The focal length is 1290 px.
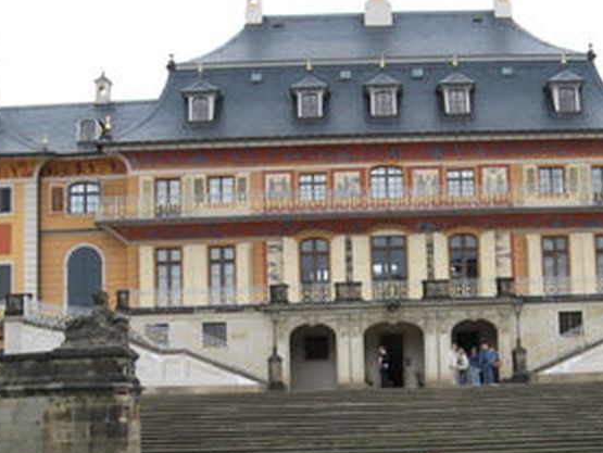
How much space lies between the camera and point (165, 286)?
151 feet

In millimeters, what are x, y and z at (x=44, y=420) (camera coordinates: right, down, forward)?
(-4907, 3713, 24763)

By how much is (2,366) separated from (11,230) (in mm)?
23703

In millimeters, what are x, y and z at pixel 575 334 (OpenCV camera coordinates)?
(8968, 3519, 41813)

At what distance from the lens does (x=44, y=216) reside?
4881cm

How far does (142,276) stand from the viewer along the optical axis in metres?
45.9

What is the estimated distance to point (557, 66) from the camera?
49.3 m

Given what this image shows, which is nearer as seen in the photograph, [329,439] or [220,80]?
[329,439]

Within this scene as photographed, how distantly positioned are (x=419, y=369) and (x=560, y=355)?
18.5ft

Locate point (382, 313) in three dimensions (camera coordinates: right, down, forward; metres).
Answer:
(2.66, 2.84, 42.06)

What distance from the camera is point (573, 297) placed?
1704 inches

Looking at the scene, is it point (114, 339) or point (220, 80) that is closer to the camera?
point (114, 339)

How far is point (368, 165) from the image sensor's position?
4640 centimetres

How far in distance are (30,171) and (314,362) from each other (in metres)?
13.1

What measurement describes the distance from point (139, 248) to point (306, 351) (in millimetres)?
7079

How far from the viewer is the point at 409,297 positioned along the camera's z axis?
44527 mm

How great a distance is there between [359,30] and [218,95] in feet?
24.1

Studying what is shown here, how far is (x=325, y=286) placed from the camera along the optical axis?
45.1m

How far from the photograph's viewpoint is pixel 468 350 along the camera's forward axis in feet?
146

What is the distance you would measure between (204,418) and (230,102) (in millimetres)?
20451

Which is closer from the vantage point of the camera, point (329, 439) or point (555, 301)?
point (329, 439)
